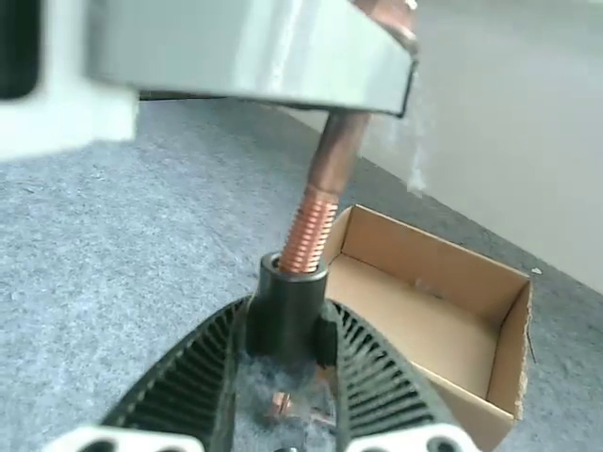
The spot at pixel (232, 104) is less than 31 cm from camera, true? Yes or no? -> No
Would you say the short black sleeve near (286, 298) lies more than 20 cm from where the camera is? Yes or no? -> No
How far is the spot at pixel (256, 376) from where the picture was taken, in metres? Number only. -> 0.115
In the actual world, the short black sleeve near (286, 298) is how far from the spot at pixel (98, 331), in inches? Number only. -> 8.3
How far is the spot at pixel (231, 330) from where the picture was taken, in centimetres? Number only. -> 10.7
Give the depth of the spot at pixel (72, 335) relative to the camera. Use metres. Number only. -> 0.261
